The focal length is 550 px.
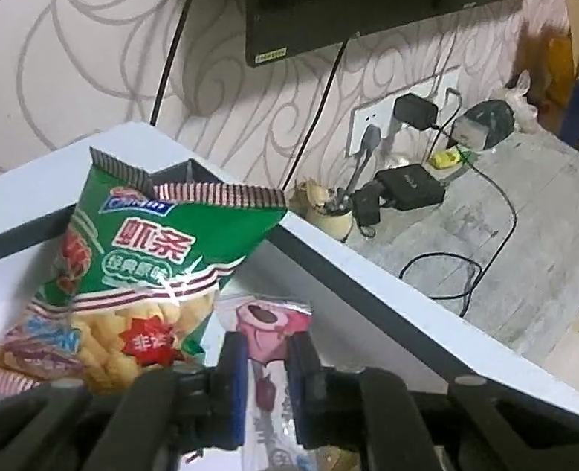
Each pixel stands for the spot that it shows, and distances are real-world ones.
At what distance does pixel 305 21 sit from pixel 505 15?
29.45 inches

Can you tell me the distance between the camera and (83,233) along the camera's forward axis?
0.228m

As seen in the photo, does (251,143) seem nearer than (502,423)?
No

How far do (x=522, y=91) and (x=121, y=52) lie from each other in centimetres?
100.4

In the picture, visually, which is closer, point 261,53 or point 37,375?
point 37,375

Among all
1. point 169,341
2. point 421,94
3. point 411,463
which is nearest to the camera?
point 411,463

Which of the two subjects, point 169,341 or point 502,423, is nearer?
point 502,423

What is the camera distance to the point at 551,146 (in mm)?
1168

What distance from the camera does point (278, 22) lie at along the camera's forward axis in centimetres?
53.6

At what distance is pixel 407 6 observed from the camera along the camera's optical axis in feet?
2.236

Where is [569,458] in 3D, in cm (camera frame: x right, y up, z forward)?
(3.9, -3.1, 6.5)

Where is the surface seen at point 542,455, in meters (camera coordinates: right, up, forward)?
(0.035, -0.031, 0.067)

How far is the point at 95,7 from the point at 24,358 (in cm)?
37.5

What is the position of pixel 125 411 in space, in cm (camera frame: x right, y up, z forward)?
(-2.6, -2.8, 8.2)

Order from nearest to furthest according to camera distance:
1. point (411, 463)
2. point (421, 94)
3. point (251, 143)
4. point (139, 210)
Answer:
point (411, 463) → point (139, 210) → point (251, 143) → point (421, 94)

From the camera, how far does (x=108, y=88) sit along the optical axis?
52.4cm

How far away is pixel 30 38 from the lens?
1.426 feet

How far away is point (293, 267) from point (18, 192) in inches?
8.16

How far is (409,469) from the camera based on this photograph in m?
0.068

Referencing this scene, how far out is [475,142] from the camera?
1123 mm

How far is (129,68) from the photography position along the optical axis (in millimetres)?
530

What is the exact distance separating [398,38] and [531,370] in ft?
2.278

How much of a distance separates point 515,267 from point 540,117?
1.829 ft
